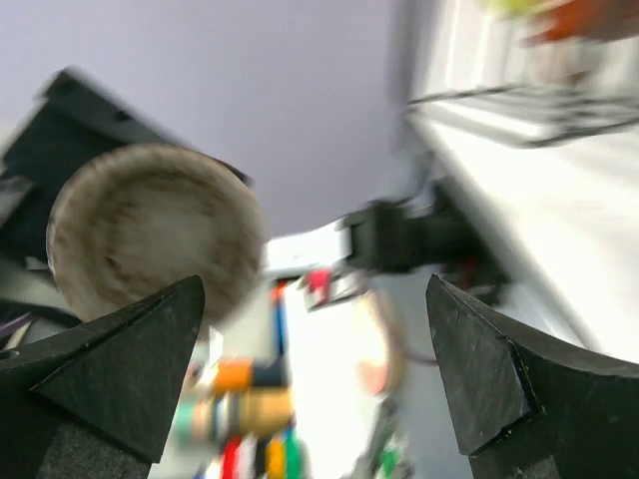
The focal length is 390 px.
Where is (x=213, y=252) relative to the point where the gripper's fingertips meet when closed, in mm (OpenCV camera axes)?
(-44, -12, 21)

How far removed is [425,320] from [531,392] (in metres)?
0.56

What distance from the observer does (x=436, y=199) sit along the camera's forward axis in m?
0.54

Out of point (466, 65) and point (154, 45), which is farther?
point (154, 45)

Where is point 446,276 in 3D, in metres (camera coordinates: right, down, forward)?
(0.160, 0.053, 0.524)

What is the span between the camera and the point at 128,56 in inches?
22.62

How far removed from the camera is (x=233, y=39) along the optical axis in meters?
0.58

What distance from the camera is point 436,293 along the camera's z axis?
0.14m

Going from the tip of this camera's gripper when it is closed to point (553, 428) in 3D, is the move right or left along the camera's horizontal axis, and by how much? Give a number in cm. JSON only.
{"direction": "right", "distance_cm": 4.3}

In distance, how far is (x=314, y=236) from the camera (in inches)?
19.42

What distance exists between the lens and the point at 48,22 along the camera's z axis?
20.96 inches

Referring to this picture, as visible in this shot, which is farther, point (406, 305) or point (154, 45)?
point (406, 305)

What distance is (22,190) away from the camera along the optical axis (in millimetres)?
201

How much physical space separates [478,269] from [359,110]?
0.37 meters

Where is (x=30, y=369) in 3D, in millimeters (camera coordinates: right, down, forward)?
(-49, 22, 64)

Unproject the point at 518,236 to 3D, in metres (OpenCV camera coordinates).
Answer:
(0.187, -0.002, 0.381)

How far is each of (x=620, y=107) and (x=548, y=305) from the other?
0.17 meters

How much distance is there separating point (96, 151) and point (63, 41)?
485mm

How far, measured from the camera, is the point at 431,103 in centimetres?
55.6

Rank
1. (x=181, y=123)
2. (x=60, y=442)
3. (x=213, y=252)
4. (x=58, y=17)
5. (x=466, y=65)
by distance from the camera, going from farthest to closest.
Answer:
(x=181, y=123) > (x=58, y=17) > (x=466, y=65) > (x=213, y=252) > (x=60, y=442)

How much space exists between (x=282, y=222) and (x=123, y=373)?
71.9 cm

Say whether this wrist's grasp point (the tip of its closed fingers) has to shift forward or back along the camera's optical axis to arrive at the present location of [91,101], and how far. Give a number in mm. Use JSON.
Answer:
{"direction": "forward", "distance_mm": 53}

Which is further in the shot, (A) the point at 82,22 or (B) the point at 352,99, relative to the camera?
(B) the point at 352,99

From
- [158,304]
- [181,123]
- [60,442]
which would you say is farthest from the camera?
[181,123]

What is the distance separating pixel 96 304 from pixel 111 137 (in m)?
0.09

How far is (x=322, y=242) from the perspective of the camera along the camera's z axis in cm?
48.3

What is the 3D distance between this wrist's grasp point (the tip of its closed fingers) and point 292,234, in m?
0.68
